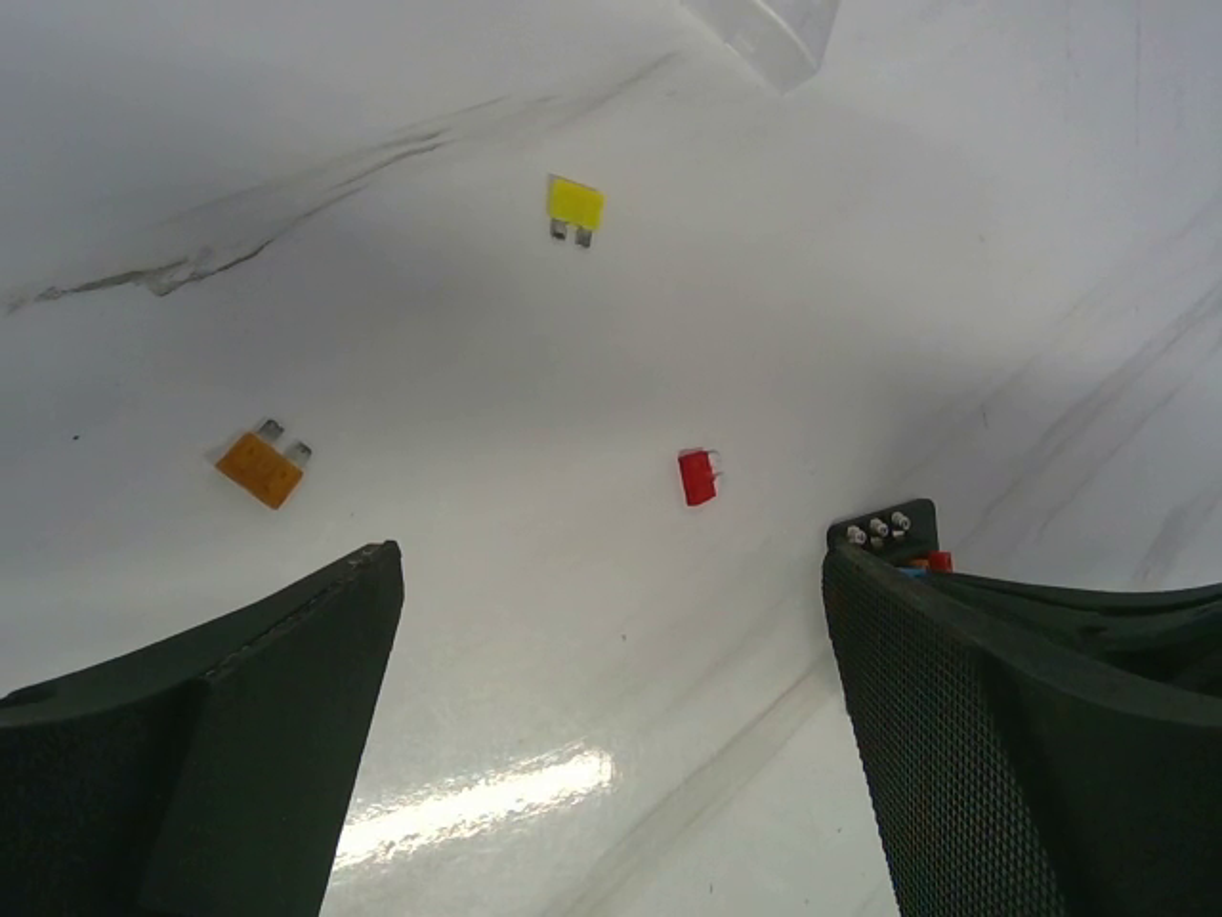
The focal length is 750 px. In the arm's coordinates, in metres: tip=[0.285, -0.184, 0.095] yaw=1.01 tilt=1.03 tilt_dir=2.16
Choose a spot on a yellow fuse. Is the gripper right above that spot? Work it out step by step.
Yellow fuse: pixel (575, 205)
Where the gripper would land: (425, 526)
Gap right in the picture: about 0.051 m
Gap up in the picture: about 0.107 m
Picture right, in the arm's axes = (cos(yaw), sin(yaw)) = (cos(1.01), sin(1.01)) = (0.532, 0.847)
Picture up, in the arm's axes = (-sin(yaw), cos(yaw)) = (-0.847, 0.532)
Move = gap right * picture right + gap up * picture up = 0.051 * (0.532, 0.847) + 0.107 * (-0.847, 0.532) = (-0.063, 0.100) m
Target = tip + move = (0.285, -0.184) + (-0.063, 0.100) = (0.222, -0.084) m
Length of the move = sqrt((-0.063)^2 + 0.100^2) = 0.118 m
Lined up (within 0.02 m)? 0.118 >= 0.02, so no
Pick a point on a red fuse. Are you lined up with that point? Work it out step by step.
Red fuse: pixel (697, 472)
Where the gripper would land: (425, 526)
Gap right in the picture: about 0.103 m
Gap up in the picture: about 0.016 m
Picture right, in the arm's axes = (cos(yaw), sin(yaw)) = (cos(1.01), sin(1.01)) = (0.532, 0.847)
Picture up, in the arm's axes = (-sin(yaw), cos(yaw)) = (-0.847, 0.532)
Move = gap right * picture right + gap up * picture up = 0.103 * (0.532, 0.847) + 0.016 * (-0.847, 0.532) = (0.041, 0.096) m
Target = tip + move = (0.285, -0.184) + (0.041, 0.096) = (0.326, -0.088) m
Length of the move = sqrt(0.041^2 + 0.096^2) = 0.104 m
Lined up (within 0.02 m)? 0.104 >= 0.02, so no
